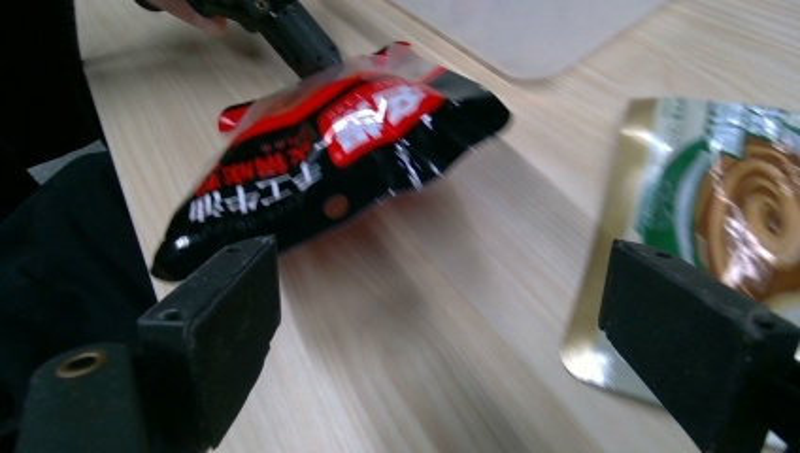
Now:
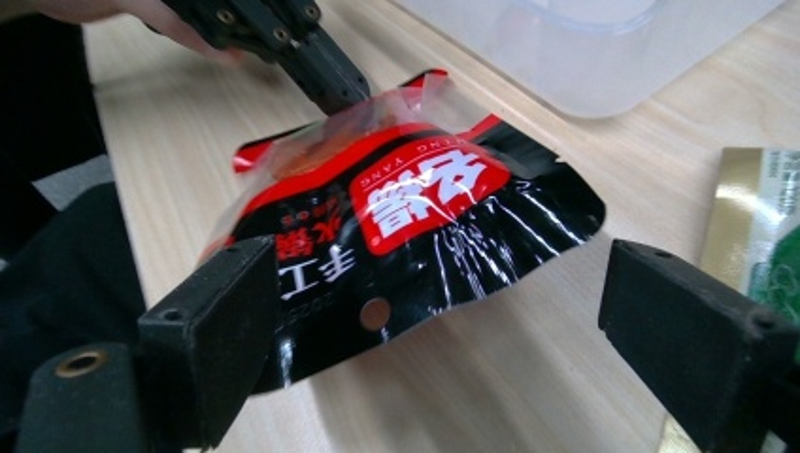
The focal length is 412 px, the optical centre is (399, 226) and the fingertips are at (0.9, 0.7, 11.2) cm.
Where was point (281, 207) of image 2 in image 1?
[260, 140]
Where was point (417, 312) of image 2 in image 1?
[369, 202]
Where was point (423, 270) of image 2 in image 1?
[374, 173]
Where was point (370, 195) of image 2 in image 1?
[335, 124]
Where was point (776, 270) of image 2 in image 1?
[661, 187]
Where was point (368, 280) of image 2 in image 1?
[332, 184]
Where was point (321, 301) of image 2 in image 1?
[294, 203]
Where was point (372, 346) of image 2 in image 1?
[331, 225]
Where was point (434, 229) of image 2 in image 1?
[385, 142]
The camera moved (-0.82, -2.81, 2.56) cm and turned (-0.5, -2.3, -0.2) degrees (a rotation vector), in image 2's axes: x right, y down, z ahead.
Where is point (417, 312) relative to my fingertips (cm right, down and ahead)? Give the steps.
In image 1: (369, 202)
Lens distortion: small
Without the rotation = (369, 202) rotated by (0.5, 2.3, 0.2) degrees = (386, 198)
Shift in y = 198 - 312 = -114 px
Pixels from centre = 198 - 226 = -28 px
Depth = (focal length * move down - pixels from centre * move ahead) / shift = (412 * (-2.81) - (-28) * 2.56) / (-114) = (-1157.72 - (-71.68)) / (-114) = -1086.04 / (-114) = 9.5 cm
Right of the camera = (x - centre x) * depth / focal length = (417 - 399) * 9.5 / 412 = 0.4 cm
Down from the camera = (y - centre y) * depth / focal length = (312 - 226) * 9.5 / 412 = 2.0 cm
Offset = (right, down, depth) - fingertips = (0.4, 2.0, 9.5) - (0.9, 0.7, 11.2) = (-0.5, 1.3, -1.7) cm
Would closing now pinch that exact spot? yes
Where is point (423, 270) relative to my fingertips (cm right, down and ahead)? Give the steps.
In image 1: (374, 173)
Lens distortion: small
Without the rotation = (374, 173) rotated by (0.5, 2.3, 0.2) degrees = (391, 169)
Shift in y = 169 - 270 = -101 px
Pixels from centre = 169 - 226 = -57 px
Depth = (focal length * move down - pixels from centre * move ahead) / shift = (412 * (-2.81) - (-57) * 2.56) / (-101) = (-1157.72 - (-145.92)) / (-101) = -1011.8 / (-101) = 10.0 cm
Right of the camera = (x - centre x) * depth / focal length = (423 - 399) * 10.0 / 412 = 0.6 cm
Down from the camera = (y - centre y) * depth / focal length = (270 - 226) * 10.0 / 412 = 1.1 cm
Offset = (right, down, depth) - fingertips = (0.6, 1.1, 10.0) - (0.9, 0.7, 11.2) = (-0.3, 0.4, -1.2) cm
Would closing now pinch that exact spot? yes
